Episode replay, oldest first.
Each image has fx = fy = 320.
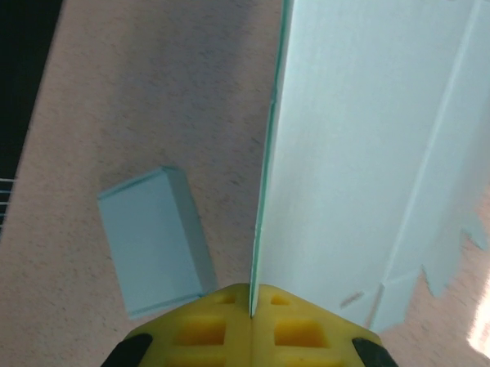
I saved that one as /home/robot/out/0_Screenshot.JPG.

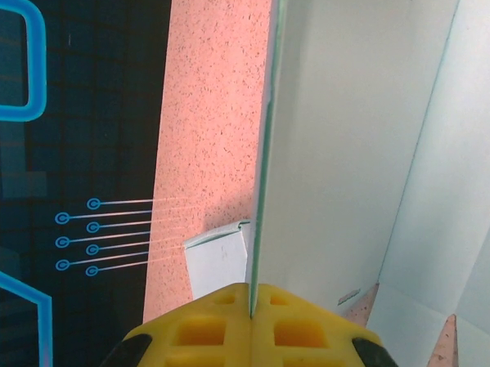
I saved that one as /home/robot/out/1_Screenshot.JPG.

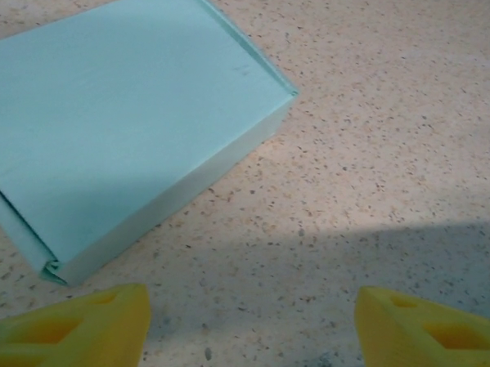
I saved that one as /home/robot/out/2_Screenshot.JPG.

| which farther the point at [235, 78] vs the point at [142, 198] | the point at [235, 78] |
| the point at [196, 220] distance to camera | 18.0 cm |
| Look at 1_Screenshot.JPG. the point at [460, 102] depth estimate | 15.3 cm |
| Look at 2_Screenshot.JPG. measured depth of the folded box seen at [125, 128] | 14.4 cm |
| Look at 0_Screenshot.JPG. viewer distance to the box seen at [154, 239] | 36.3 cm |
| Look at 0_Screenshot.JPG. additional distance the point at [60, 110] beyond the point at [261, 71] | 9.3 cm |
